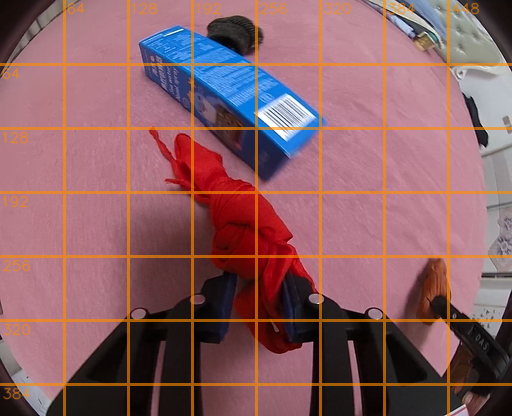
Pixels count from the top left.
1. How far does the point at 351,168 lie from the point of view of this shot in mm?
172 millimeters.
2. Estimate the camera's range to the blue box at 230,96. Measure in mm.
103 millimeters.
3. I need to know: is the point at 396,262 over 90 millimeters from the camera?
Yes.
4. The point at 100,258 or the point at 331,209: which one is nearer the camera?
The point at 100,258.
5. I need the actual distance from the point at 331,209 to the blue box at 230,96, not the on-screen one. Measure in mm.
119 millimeters.
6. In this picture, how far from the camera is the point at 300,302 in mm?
79 millimeters.
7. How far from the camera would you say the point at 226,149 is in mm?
146 millimeters.
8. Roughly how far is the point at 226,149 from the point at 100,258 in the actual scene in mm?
132 millimeters.
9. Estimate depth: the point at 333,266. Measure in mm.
154 millimeters.
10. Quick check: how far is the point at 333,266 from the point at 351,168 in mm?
94 millimeters.
